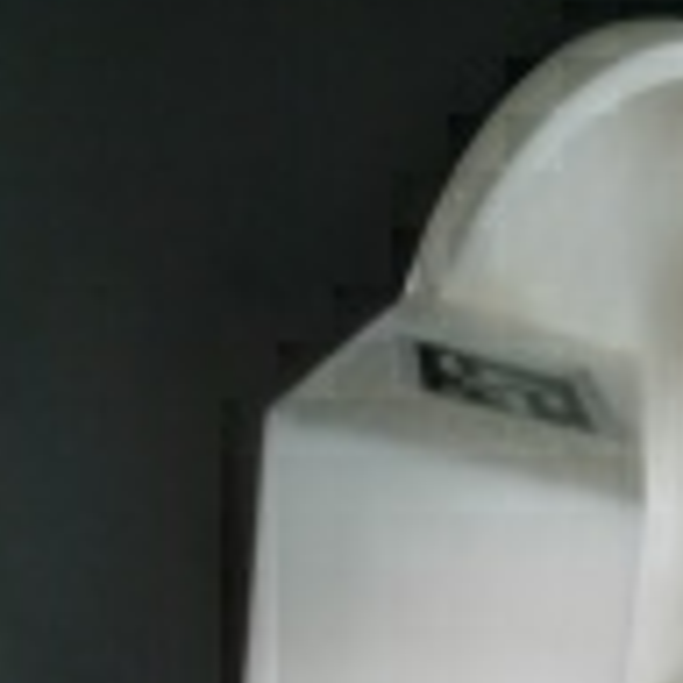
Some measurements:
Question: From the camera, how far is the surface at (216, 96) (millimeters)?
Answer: approximately 197 millimetres

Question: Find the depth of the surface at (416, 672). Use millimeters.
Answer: approximately 104 millimetres

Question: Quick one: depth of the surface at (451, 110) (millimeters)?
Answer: approximately 197 millimetres

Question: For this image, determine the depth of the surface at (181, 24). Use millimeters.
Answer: approximately 196 millimetres

